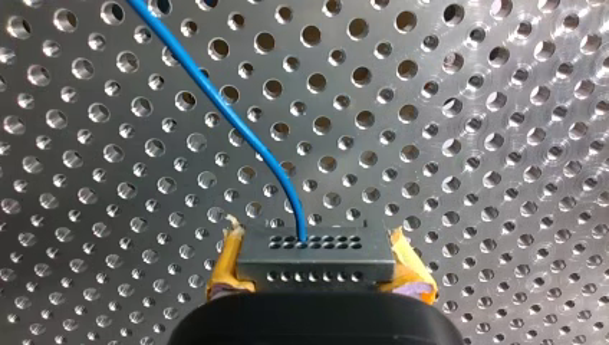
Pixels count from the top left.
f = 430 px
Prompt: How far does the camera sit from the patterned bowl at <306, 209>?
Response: I can't answer that: there isn't a patterned bowl in the photo.

Prompt: please estimate depth for the perforated bench at <466, 144>
Response: Close to 0.209 m.

